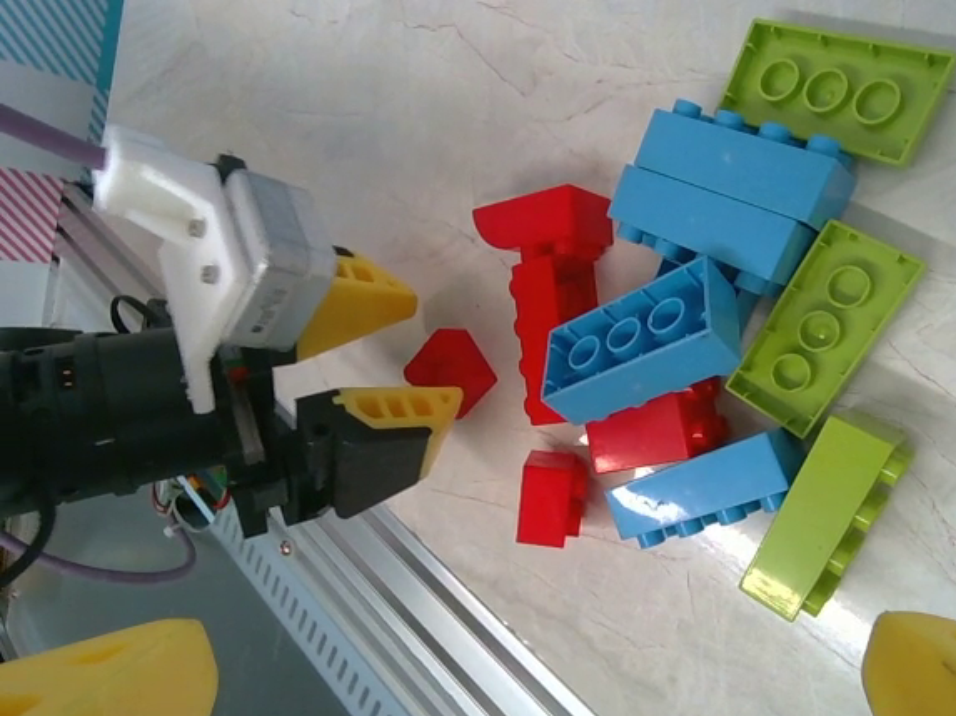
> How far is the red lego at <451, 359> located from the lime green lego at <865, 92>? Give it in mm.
Approximately 183 millimeters
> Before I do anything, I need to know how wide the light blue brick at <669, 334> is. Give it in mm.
Approximately 35 millimeters
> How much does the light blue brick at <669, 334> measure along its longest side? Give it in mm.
Approximately 66 millimeters
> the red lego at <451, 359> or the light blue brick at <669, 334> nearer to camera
The light blue brick
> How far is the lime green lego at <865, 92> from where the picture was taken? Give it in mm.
Approximately 197 millimeters
